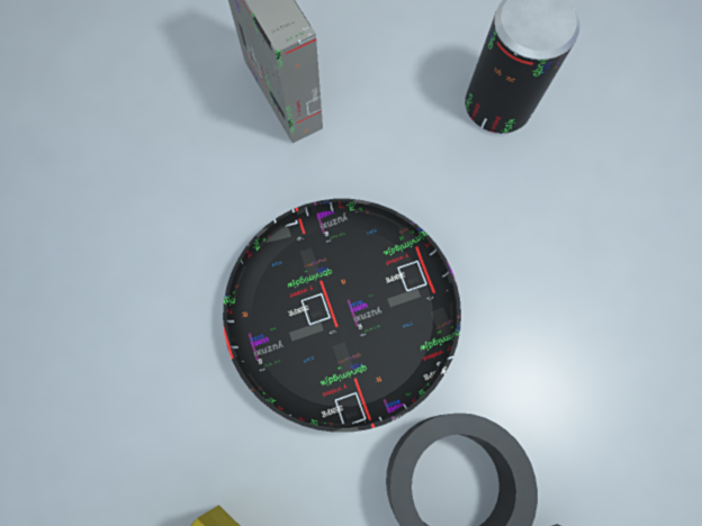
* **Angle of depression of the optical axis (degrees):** 74
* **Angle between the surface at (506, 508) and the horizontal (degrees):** 90
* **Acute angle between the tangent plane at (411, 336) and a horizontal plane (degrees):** 0
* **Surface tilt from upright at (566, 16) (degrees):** 90
